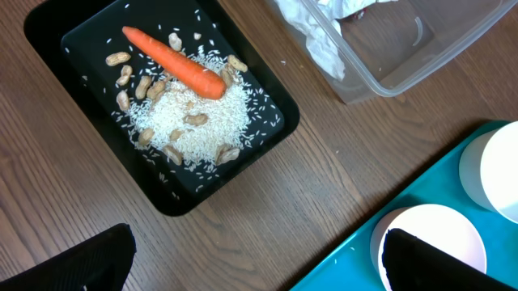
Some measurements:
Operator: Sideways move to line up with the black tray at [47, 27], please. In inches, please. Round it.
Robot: Close to 9 in left.
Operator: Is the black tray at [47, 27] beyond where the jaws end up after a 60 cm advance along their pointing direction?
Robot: No.
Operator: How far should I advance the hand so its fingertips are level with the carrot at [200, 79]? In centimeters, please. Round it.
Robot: Roughly 22 cm.
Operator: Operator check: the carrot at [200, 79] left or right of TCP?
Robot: Easy: left.
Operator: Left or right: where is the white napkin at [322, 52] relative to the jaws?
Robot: Easy: right.
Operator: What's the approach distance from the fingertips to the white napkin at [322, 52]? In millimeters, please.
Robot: 266 mm in the pointing direction.
